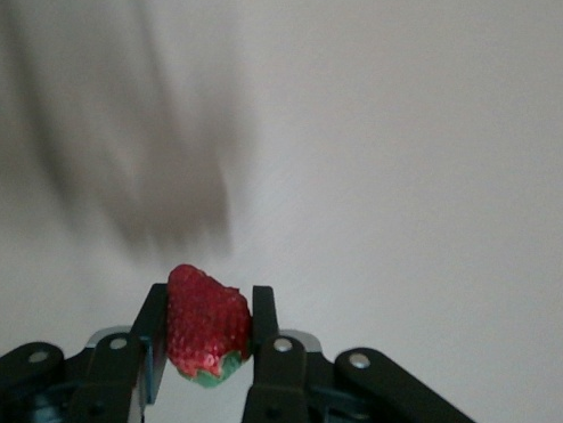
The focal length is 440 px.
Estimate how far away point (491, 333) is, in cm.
23.7
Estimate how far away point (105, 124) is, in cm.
17.1
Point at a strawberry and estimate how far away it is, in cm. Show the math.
Location: (209, 316)
Opposite edges: (209, 276), (209, 387)
Size in pixels = 387 - 276 = 111 px
True size ≈ 3.3 cm
Distance = focal length · true size / size in pixels = 440 · 3.3 / 111 = 13.1 cm
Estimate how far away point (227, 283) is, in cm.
19.9
